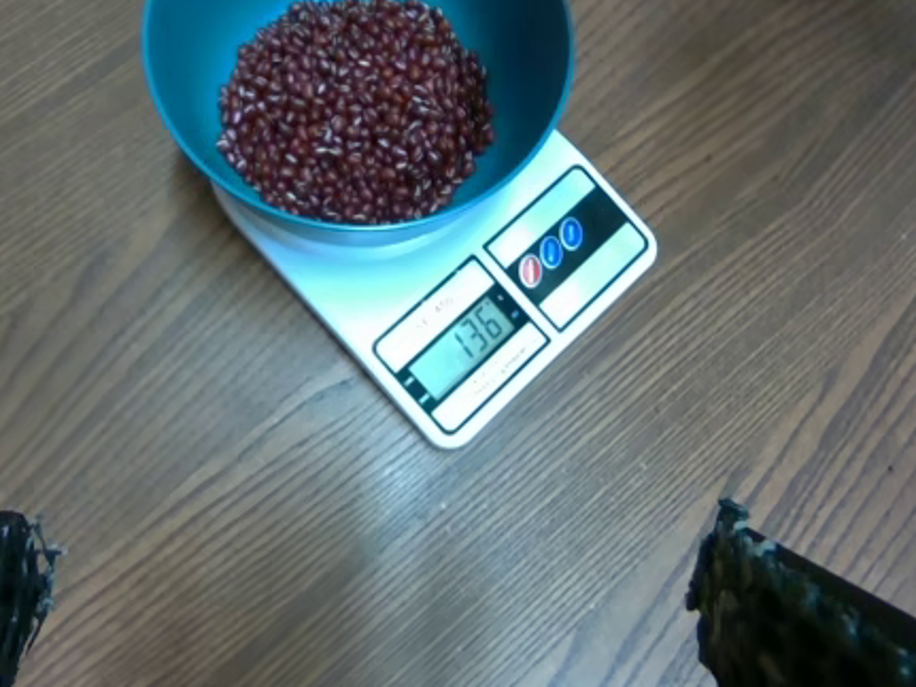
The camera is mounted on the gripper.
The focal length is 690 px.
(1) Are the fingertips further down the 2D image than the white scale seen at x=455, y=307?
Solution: Yes.
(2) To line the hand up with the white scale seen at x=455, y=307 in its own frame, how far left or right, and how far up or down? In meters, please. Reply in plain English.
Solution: To center the white scale seen at x=455, y=307 on the tool axis, the gripper moves 0.037 meters right and 0.069 meters down.
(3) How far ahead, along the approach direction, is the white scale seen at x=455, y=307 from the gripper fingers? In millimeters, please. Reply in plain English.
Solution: Counting only the direction the gripper points, the white scale seen at x=455, y=307 is ahead of the jaw tips by 222 millimeters.
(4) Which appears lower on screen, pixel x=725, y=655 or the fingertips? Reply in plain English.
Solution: Pixel x=725, y=655 is lower in the image.
